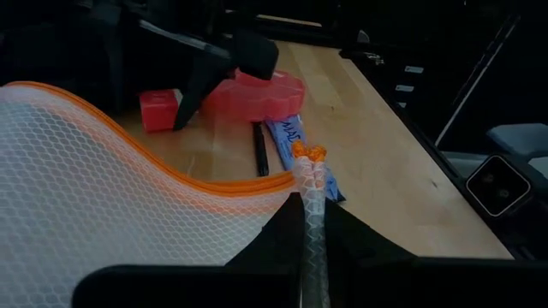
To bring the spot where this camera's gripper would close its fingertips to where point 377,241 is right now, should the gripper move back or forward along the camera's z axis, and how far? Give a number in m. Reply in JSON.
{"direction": "back", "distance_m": 0.045}

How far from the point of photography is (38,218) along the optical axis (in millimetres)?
133

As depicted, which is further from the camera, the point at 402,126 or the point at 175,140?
the point at 402,126

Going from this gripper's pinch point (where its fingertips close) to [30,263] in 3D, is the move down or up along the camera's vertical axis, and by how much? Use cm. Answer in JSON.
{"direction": "down", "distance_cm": 2.9}

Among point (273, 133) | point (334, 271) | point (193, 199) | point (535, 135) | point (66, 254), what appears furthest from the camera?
point (535, 135)

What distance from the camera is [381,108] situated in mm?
401

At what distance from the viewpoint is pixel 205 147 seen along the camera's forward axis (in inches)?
10.58

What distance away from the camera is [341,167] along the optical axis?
28.0 cm

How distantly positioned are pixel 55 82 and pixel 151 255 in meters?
0.204

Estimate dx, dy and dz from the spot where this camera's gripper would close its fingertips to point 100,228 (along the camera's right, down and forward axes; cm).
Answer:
(-10.4, 1.9, 3.7)

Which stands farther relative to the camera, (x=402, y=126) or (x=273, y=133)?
(x=402, y=126)

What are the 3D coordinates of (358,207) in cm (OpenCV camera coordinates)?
(7.1, 4.4, 24.0)

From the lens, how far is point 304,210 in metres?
0.086

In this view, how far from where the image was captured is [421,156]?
0.321m

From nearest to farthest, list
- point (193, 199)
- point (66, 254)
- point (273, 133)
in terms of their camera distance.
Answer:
point (66, 254) < point (193, 199) < point (273, 133)

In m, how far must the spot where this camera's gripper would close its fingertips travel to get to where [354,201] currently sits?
0.149

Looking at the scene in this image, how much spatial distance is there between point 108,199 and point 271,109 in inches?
7.26

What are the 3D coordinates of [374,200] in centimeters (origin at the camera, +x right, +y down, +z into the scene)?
(8.9, 4.0, 25.1)

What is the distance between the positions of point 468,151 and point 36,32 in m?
2.241

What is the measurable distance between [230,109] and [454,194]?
24.9 centimetres

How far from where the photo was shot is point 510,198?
9.14 inches

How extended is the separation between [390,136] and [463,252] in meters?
0.161

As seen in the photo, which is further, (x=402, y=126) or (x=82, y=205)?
(x=402, y=126)

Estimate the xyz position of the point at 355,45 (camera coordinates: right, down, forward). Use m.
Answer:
(0.168, -0.234, 0.581)

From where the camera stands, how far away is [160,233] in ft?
0.521

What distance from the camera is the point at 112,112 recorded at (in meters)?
0.275

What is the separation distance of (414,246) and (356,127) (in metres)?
0.167
